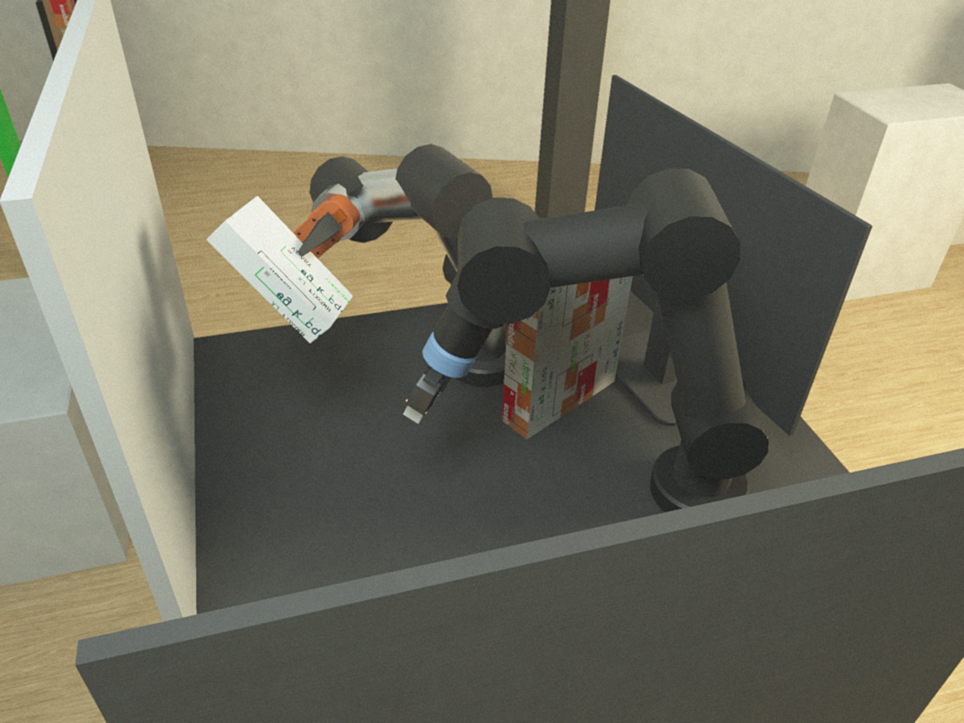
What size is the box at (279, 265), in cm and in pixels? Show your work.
Physical span: about 17.4 cm
Edge pixels: (231, 217), (334, 320)
Apparent span = sqrt((334 - 231)^2 + (320 - 217)^2) = 146 px
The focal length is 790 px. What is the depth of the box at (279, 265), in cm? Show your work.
Distance = focal length * physical span / apparent span = 790 * 17.4 / 146 = 94.2 cm
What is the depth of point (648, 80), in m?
3.320
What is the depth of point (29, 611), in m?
1.709
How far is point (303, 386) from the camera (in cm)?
128.1
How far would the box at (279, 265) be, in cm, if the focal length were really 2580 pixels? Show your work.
Distance = focal length * physical span / apparent span = 2580 * 17.4 / 146 = 307.5 cm
